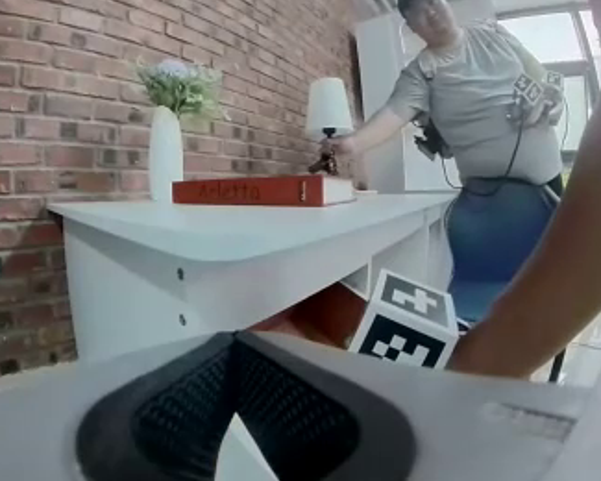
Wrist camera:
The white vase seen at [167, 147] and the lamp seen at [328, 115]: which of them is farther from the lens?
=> The lamp
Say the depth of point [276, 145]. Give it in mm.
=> 1116 mm
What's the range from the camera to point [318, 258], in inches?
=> 11.8 in
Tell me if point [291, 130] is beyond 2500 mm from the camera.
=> No
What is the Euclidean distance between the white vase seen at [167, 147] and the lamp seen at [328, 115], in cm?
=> 53.1 cm
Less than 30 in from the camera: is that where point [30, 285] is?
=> Yes
